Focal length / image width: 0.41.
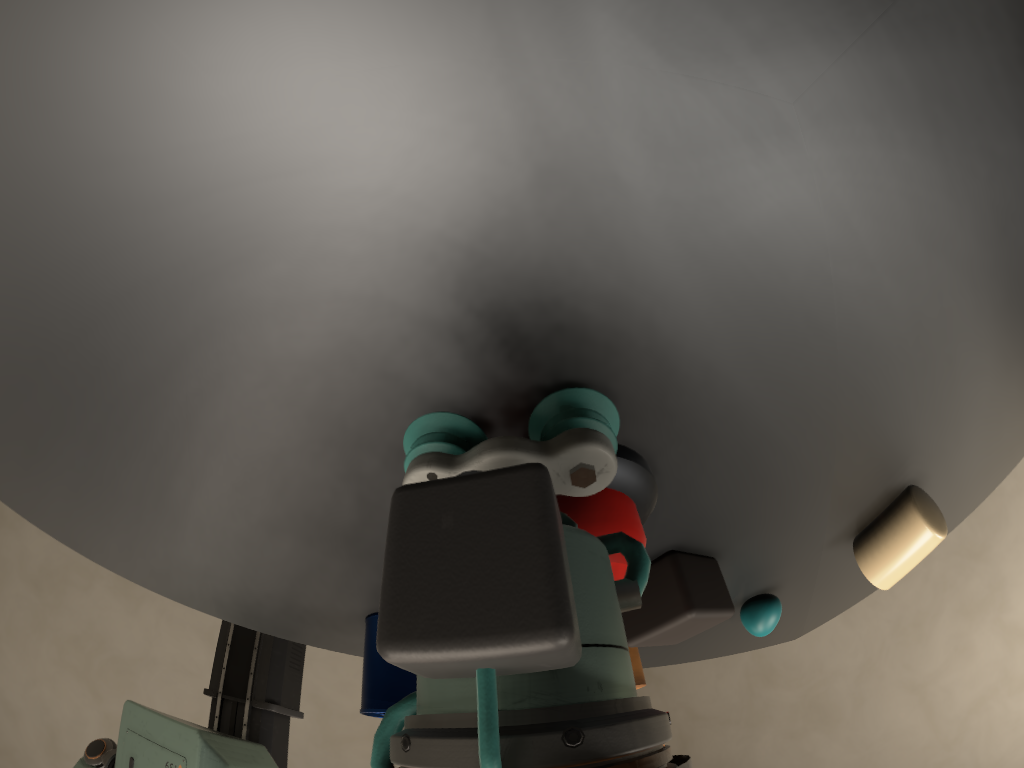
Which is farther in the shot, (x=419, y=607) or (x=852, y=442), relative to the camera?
(x=852, y=442)

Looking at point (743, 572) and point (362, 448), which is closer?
point (362, 448)

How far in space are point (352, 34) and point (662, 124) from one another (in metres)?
0.080

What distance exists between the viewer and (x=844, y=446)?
0.639 ft

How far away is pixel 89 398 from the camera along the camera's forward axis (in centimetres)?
12.2

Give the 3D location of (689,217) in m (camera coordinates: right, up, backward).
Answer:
(0.051, 0.048, -0.106)

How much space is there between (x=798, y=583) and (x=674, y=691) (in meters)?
3.173

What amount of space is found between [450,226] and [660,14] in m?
0.080

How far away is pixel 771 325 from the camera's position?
13.3cm

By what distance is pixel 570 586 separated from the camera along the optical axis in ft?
0.216

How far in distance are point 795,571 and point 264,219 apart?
510 mm

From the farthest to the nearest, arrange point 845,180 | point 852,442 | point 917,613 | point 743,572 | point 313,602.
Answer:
point 917,613 > point 743,572 > point 313,602 > point 852,442 > point 845,180

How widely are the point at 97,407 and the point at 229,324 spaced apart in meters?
0.109

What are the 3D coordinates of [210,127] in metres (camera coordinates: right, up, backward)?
(-0.080, 0.068, -0.074)

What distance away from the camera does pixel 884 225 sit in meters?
0.106

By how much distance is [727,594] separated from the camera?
0.754 feet

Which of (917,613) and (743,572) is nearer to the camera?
(743,572)

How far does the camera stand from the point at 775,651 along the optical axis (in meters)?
2.010

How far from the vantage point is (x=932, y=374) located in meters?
0.165

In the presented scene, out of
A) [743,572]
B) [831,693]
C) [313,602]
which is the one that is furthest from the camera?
[831,693]

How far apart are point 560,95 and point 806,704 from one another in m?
3.215

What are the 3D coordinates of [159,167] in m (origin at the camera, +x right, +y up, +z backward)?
(-0.101, 0.062, -0.077)

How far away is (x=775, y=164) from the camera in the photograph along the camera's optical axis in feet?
0.310
